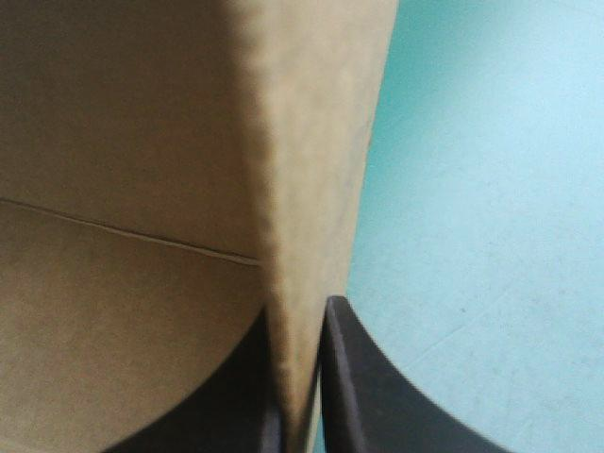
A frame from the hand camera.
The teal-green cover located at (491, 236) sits 23.6 cm from the camera.
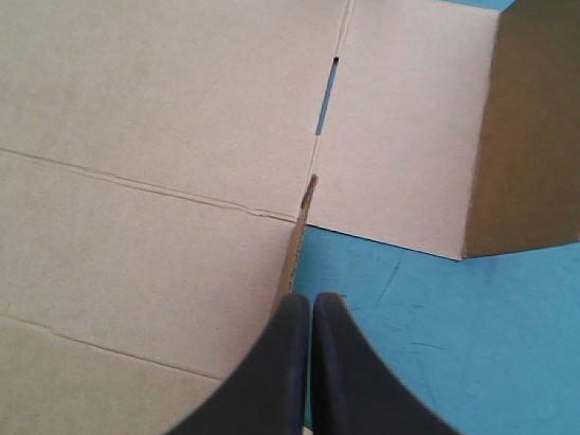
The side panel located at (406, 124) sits 34.6 cm from the camera.
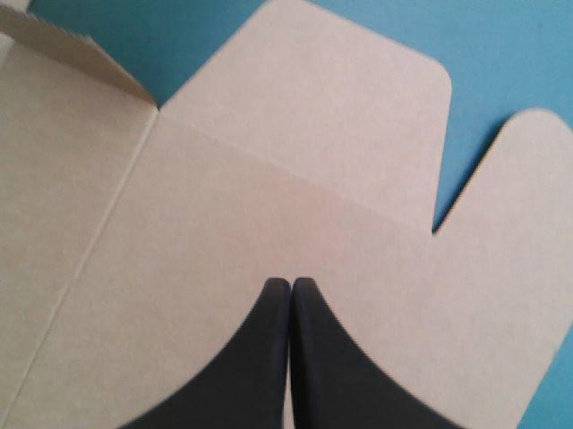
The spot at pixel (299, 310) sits 9.8 cm from the camera.
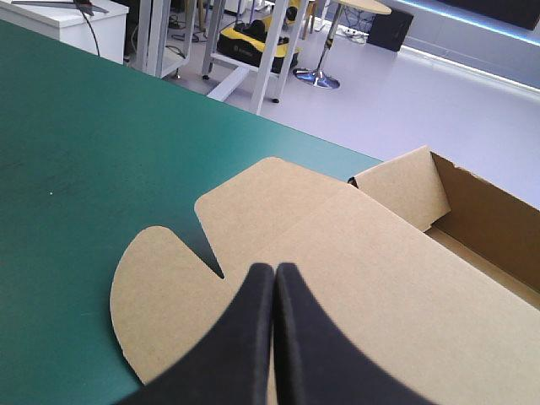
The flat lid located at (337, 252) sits 37.1 cm from the camera.
